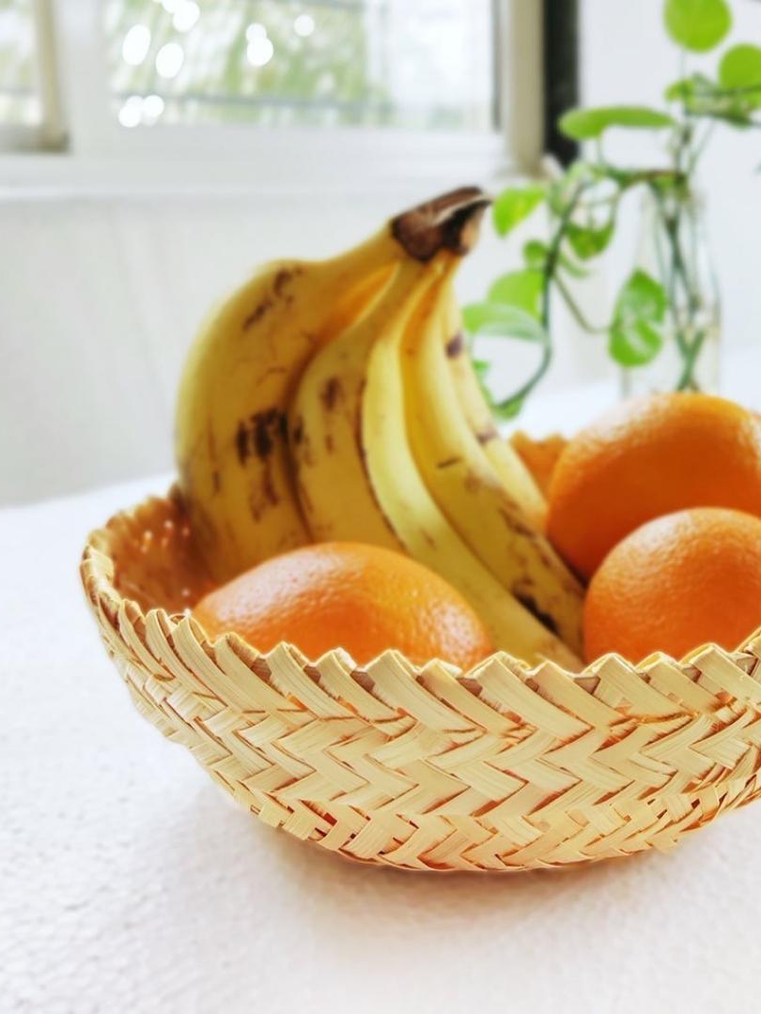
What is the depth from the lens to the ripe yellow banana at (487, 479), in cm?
53.6
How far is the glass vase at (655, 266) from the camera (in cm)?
87.8
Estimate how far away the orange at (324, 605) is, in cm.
35.8
